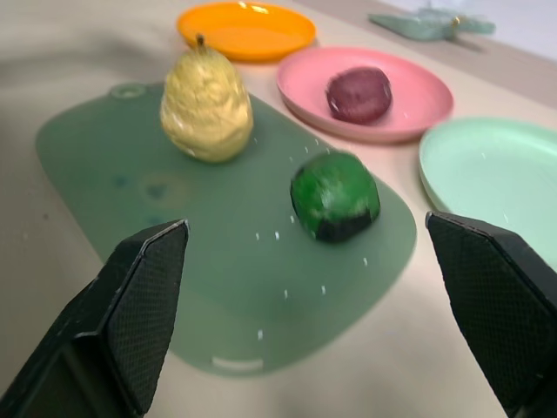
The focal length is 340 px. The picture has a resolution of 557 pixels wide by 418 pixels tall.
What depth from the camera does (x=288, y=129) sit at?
333 mm

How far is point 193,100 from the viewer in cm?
24.0

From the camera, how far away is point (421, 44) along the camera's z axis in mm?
540

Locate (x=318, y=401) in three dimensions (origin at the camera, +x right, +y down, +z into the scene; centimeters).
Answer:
(2.2, 9.5, 16.8)

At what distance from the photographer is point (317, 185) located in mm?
209

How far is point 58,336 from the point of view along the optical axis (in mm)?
55

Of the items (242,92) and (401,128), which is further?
(401,128)

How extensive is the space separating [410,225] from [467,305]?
0.185 m

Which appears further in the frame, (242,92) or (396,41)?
(396,41)

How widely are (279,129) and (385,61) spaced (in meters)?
0.196

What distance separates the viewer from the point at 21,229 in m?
0.226

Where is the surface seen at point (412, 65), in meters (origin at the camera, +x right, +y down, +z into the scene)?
(0.167, -0.172, 0.407)

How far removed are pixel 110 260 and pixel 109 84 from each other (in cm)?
36.5

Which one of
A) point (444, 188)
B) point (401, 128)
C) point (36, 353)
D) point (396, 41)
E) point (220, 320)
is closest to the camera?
point (36, 353)

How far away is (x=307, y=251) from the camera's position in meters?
0.231

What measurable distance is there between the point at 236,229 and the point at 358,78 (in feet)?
0.623

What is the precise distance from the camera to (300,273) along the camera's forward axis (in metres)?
0.218

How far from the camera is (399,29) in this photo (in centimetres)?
56.0

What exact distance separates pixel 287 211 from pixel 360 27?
0.467 meters

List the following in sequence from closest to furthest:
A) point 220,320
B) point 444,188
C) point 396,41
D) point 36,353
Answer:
point 36,353, point 220,320, point 444,188, point 396,41

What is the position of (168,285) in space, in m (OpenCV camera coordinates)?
(-0.026, 0.019, 0.083)

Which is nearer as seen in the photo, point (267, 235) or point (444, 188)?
point (267, 235)

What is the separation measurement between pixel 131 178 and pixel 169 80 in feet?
0.265
